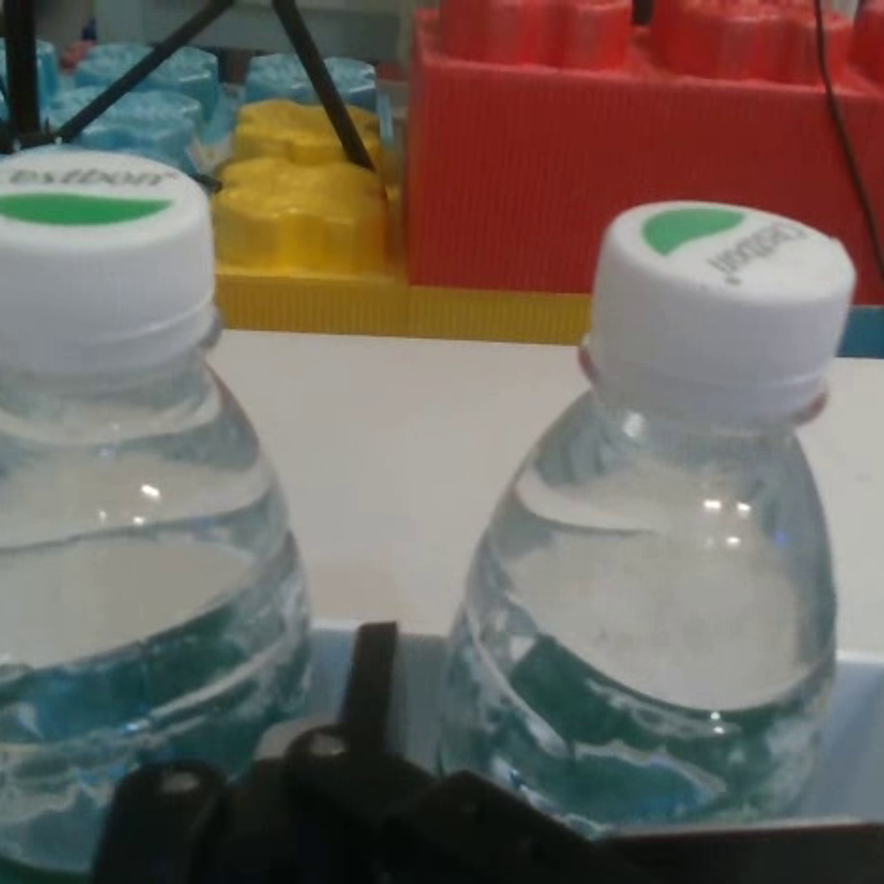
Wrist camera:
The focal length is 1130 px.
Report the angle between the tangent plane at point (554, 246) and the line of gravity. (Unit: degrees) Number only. 2
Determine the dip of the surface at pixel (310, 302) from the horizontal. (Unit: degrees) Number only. 89
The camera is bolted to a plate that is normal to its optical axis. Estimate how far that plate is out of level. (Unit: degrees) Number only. 57
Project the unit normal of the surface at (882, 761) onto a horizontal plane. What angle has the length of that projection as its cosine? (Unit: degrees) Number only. 0
